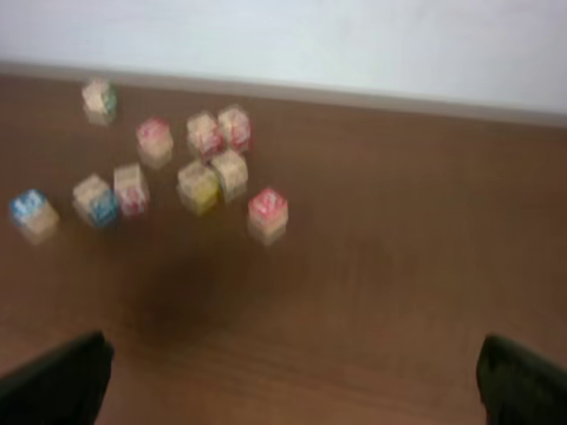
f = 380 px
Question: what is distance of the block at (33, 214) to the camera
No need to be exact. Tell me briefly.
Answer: It's roughly 40 centimeters from the lens.

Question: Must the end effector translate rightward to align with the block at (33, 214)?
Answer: No.

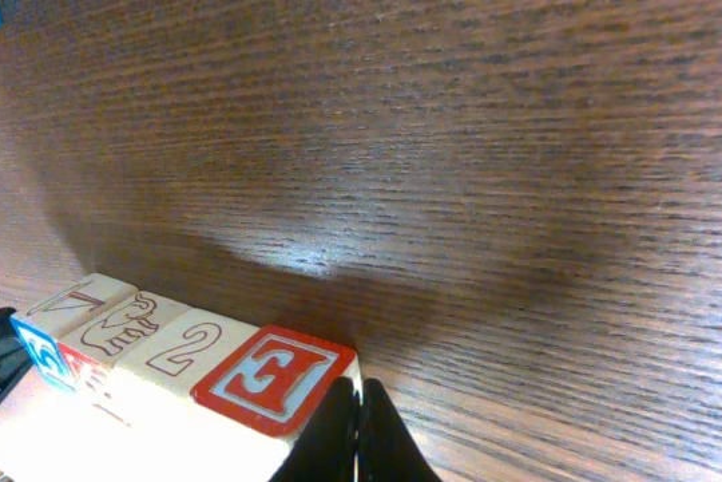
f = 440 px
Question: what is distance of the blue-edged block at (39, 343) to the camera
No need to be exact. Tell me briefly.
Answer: It's roughly 14 centimeters from the lens.

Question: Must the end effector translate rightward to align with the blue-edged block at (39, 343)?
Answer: No.

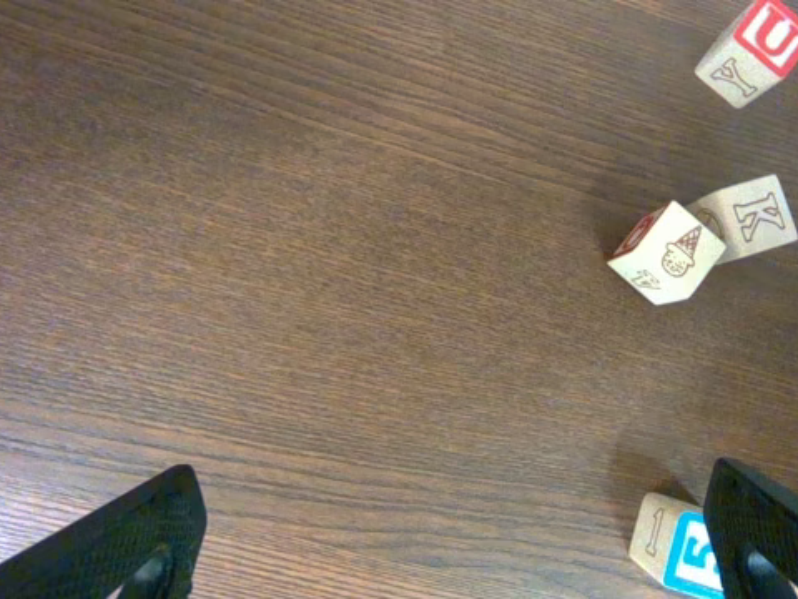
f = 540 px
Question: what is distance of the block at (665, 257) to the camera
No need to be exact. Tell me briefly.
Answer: It's roughly 22 centimeters from the lens.

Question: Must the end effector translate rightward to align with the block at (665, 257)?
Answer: Yes.

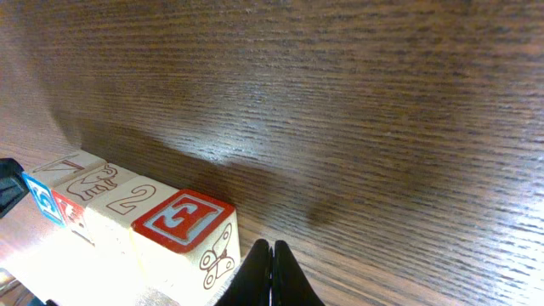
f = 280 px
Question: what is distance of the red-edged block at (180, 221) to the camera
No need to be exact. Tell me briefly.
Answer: It's roughly 10 centimeters from the lens.

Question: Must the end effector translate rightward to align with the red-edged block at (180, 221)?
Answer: No.

